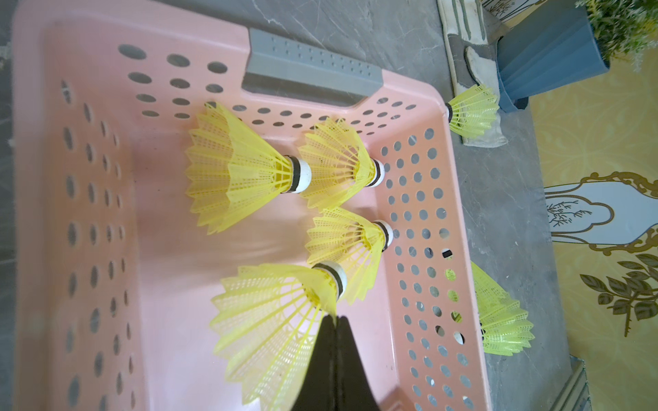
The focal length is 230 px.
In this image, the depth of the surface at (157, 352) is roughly 13.2 cm.
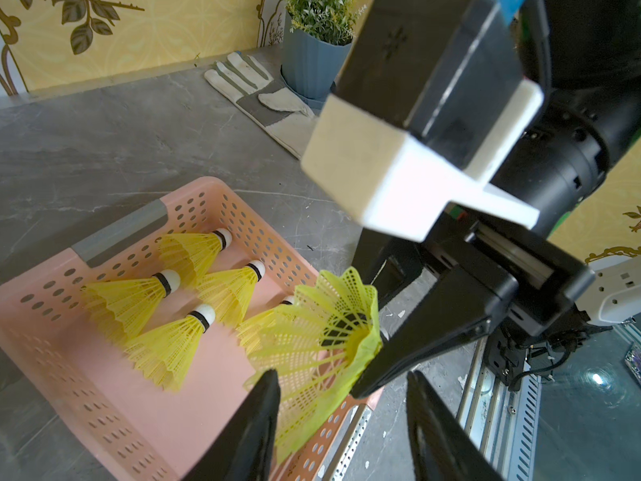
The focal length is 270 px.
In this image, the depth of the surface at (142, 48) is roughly 46.7 cm.
